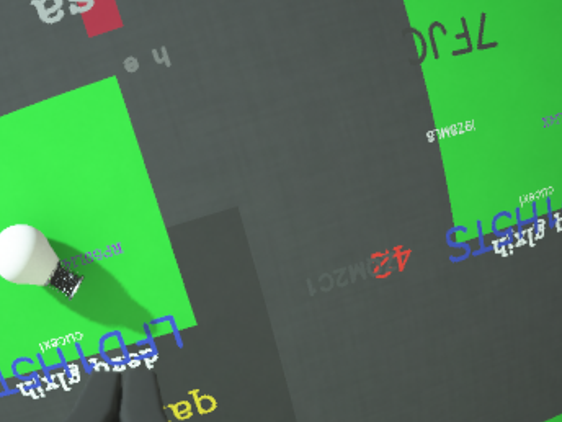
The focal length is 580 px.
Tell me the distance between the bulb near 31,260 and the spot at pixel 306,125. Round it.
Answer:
Approx. 12cm.
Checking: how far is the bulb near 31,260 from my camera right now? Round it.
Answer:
Approx. 20cm.
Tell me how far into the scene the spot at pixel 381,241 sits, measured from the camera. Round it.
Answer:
Approx. 25cm.
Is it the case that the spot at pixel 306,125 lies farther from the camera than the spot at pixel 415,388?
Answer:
No.
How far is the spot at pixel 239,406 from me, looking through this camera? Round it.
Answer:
Approx. 25cm.
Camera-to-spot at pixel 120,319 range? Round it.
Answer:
Approx. 23cm.
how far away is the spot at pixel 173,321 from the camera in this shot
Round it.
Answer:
Approx. 24cm.
